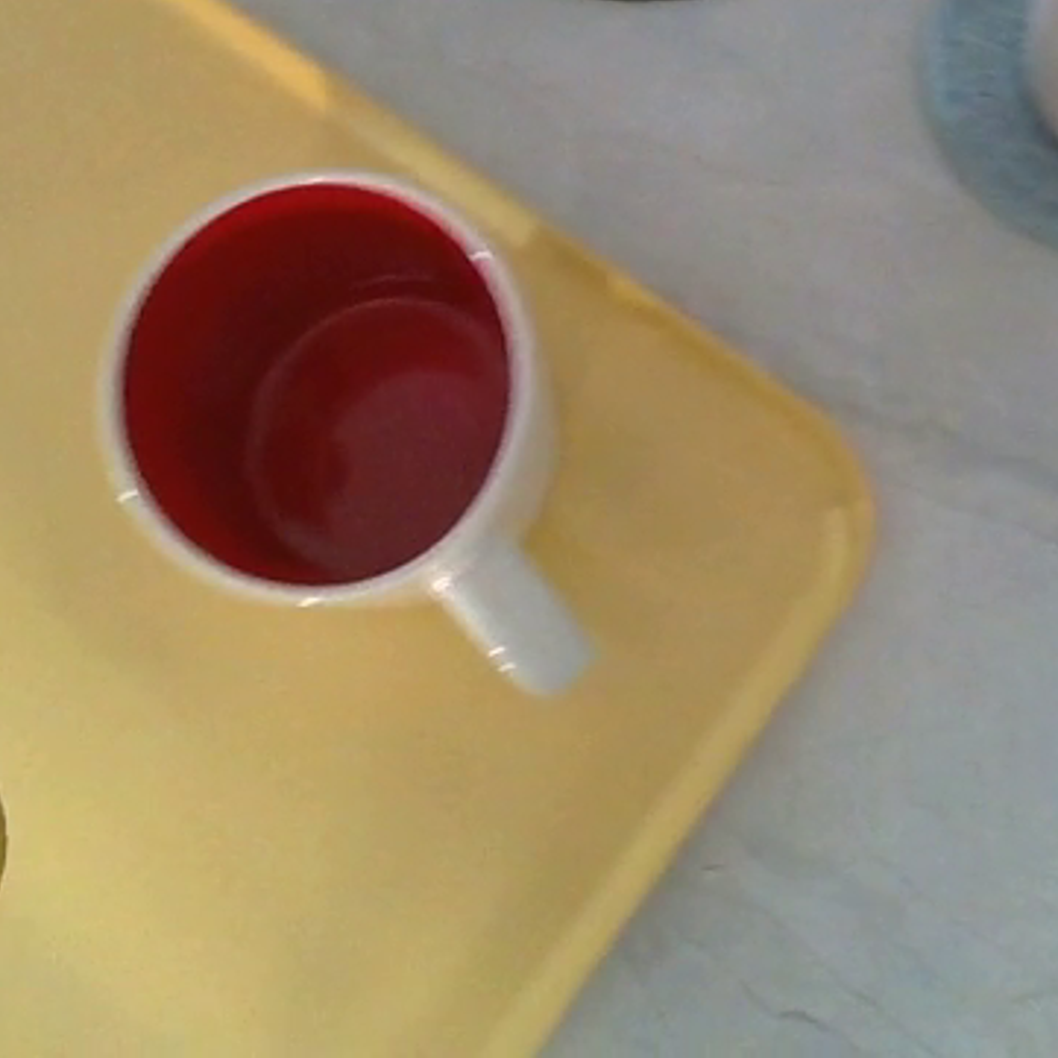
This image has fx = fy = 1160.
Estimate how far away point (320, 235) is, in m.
0.26
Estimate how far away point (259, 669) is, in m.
0.29
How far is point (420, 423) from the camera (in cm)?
29.2
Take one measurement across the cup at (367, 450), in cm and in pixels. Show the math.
Physical size ≈ 8.0 cm
Endpoints: (316, 609), (445, 210)
Apparent size = √((445 − 316)² + (609 − 210)²) = 419 px
